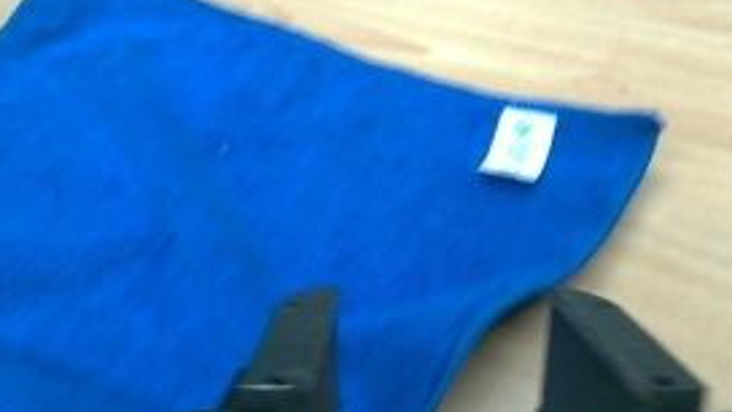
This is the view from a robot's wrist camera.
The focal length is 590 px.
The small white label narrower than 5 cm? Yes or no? yes
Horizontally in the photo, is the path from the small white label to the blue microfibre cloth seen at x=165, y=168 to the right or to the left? left
